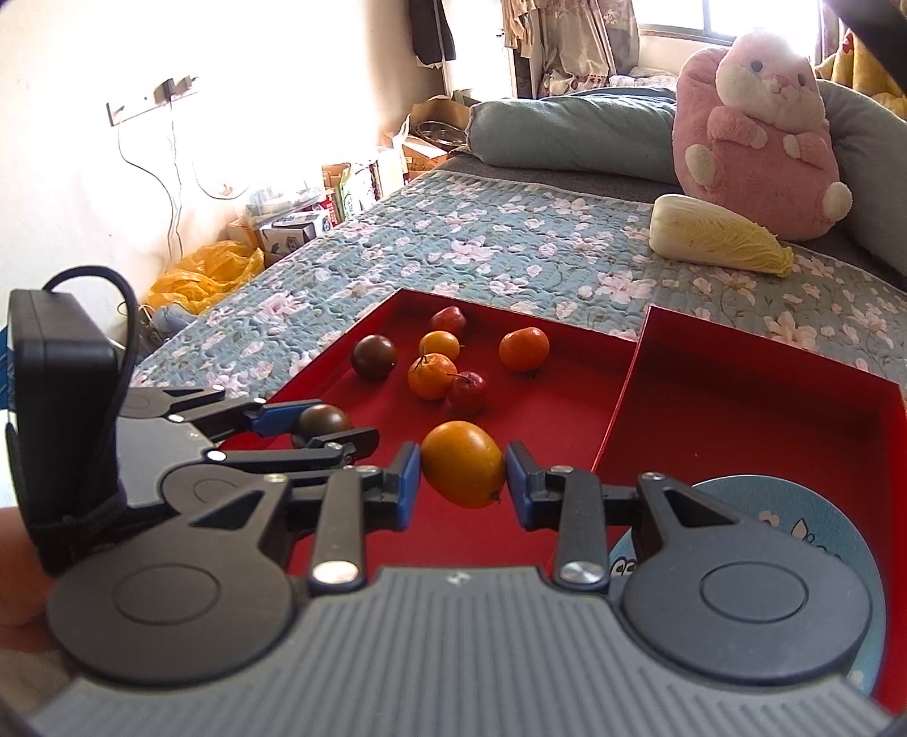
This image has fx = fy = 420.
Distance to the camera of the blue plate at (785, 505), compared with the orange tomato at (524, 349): closer.
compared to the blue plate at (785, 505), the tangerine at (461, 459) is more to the left in this shot.
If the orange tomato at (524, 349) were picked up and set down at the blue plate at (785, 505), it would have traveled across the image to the right.
